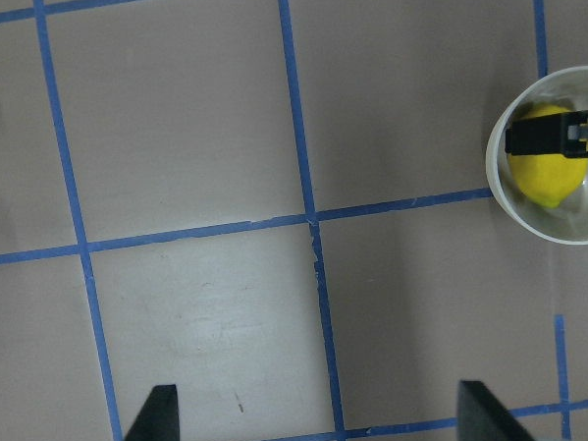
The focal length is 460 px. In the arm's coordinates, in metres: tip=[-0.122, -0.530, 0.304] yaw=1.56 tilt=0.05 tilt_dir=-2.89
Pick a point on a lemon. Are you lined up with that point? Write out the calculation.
Lemon: at (550, 177)
Where the gripper would land: (297, 262)
Gap right in the image: about 0.223 m
Gap up in the image: about 0.081 m
Image right, in the arm's axes = (cos(yaw), sin(yaw)) = (cos(1.56), sin(1.56)) = (0.011, 1.000)
Image up, in the arm's axes = (-sin(yaw), cos(yaw)) = (-1.000, 0.011)
Move = gap right * image right + gap up * image up = 0.223 * (0.011, 1.000) + 0.081 * (-1.000, 0.011) = (-0.079, 0.224) m
Target = tip + move = (-0.122, -0.530) + (-0.079, 0.224) = (-0.201, -0.306) m
Length of the move = sqrt((-0.079)^2 + 0.224^2) = 0.238 m
Lined up (within 0.02 m)? 0.238 >= 0.02, so no
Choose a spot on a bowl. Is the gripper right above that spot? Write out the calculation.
Bowl: at (565, 224)
Where the gripper would land: (297, 262)
Gap right in the image: about 0.256 m
Gap up in the image: about 0.037 m
Image right, in the arm's axes = (cos(yaw), sin(yaw)) = (cos(1.56), sin(1.56)) = (0.011, 1.000)
Image up, in the arm's axes = (-sin(yaw), cos(yaw)) = (-1.000, 0.011)
Move = gap right * image right + gap up * image up = 0.256 * (0.011, 1.000) + 0.037 * (-1.000, 0.011) = (-0.034, 0.256) m
Target = tip + move = (-0.122, -0.530) + (-0.034, 0.256) = (-0.156, -0.274) m
Length of the move = sqrt((-0.034)^2 + 0.256^2) = 0.258 m
Lined up (within 0.02 m)? 0.258 >= 0.02, so no
